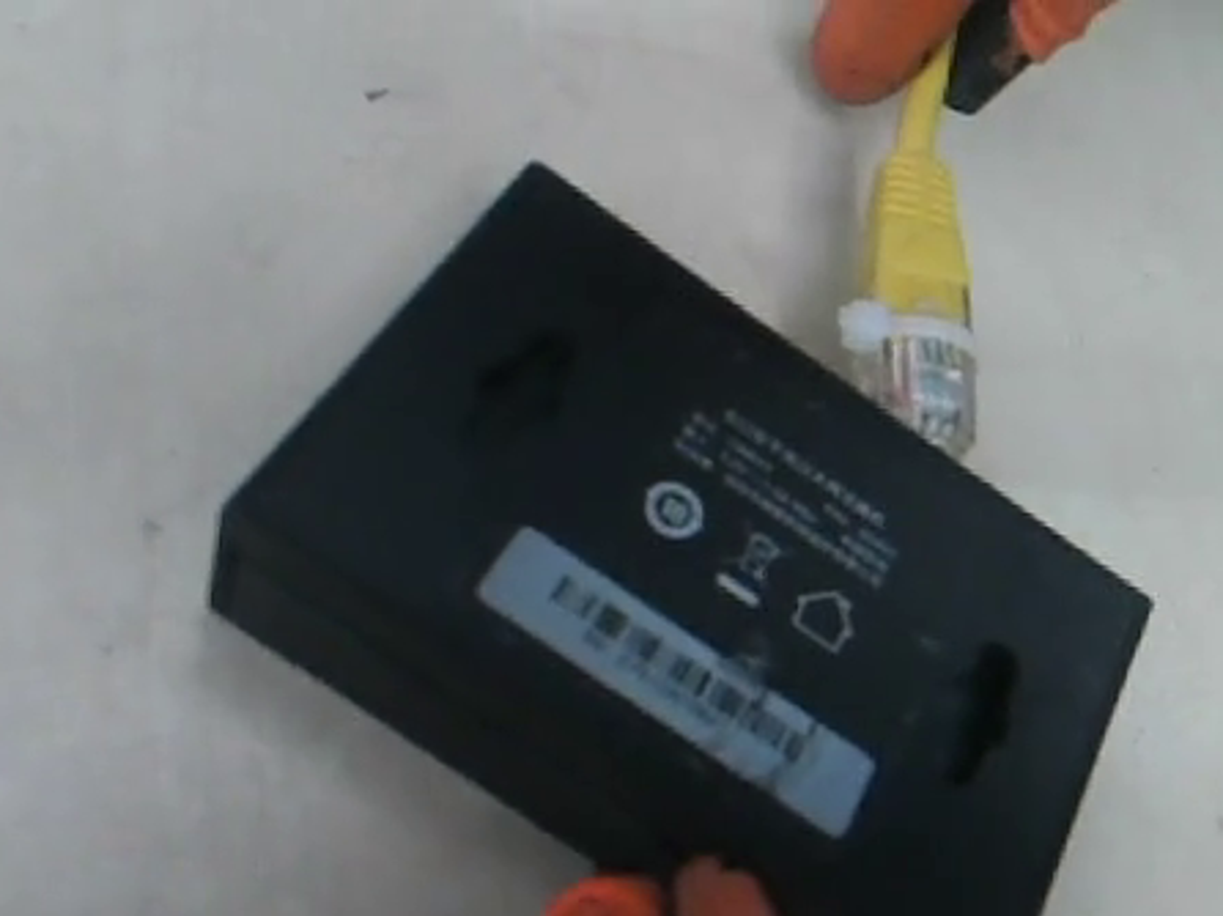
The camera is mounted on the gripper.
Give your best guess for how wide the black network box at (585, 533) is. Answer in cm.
The span of the black network box at (585, 533) from edge to edge is 5.2 cm.
